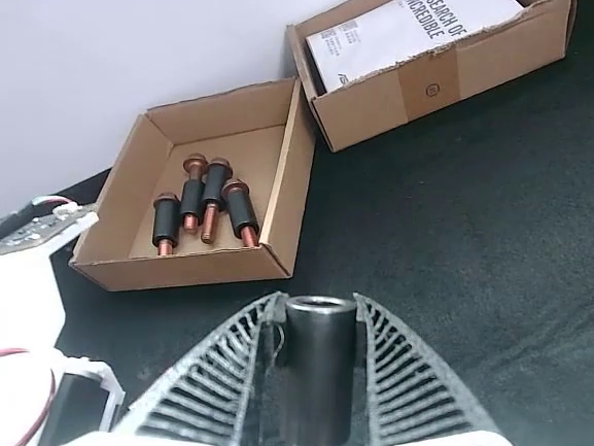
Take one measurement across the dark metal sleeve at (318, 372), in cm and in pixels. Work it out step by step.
Physical span: about 1.9 cm
Edges: (284, 370), (353, 375)
Span in pixels = sqrt((353 - 284)^2 + (375 - 370)^2) = 69 px
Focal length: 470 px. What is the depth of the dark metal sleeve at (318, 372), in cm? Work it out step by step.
Depth = focal length * physical span / span in pixels = 470 * 1.9 / 69 = 12.9 cm
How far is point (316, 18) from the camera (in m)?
0.397
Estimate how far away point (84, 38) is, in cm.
36.9
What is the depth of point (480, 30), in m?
0.324
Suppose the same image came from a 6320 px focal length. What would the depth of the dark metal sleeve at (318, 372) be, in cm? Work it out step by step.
Depth = focal length * physical span / span in pixels = 6320 * 1.9 / 69 = 174.0 cm
